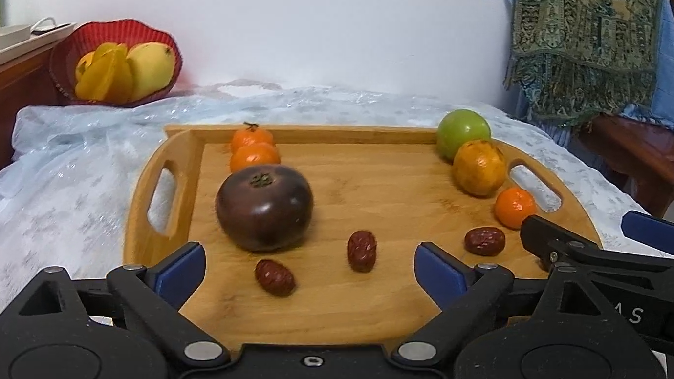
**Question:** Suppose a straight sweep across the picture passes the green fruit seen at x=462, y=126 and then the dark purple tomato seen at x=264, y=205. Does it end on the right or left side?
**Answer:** Left.

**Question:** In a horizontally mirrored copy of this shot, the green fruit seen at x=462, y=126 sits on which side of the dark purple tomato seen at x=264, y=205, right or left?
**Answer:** Left.

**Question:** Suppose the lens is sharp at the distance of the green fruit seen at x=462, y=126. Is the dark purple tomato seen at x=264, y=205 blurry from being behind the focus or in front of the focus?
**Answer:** In front of the focus.

